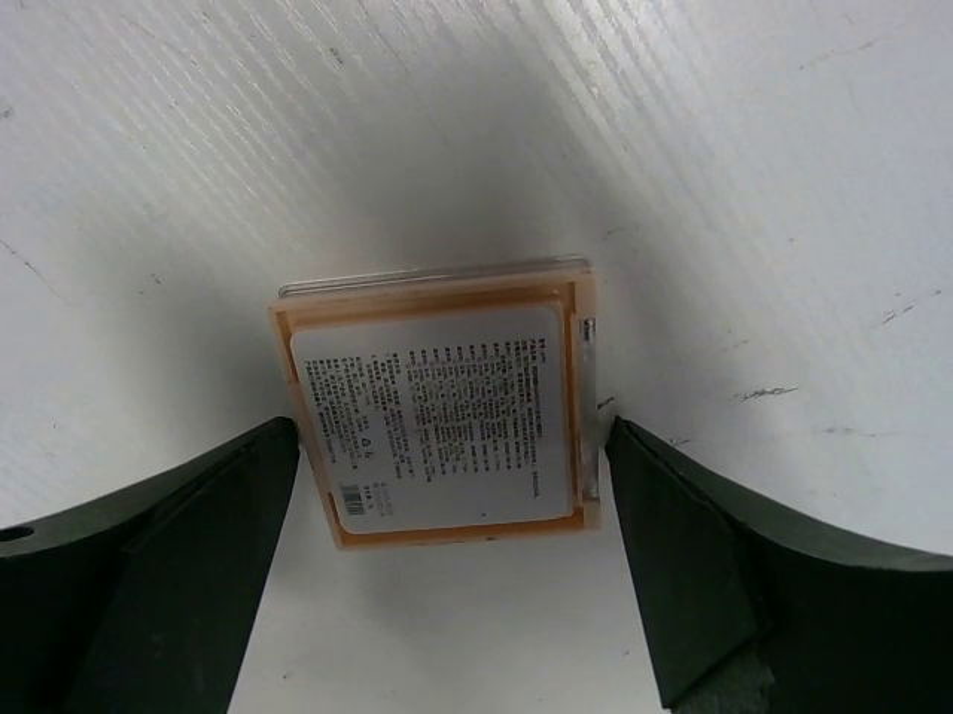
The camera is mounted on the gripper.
* **finger-to-printed label gap:** 15 millimetres.
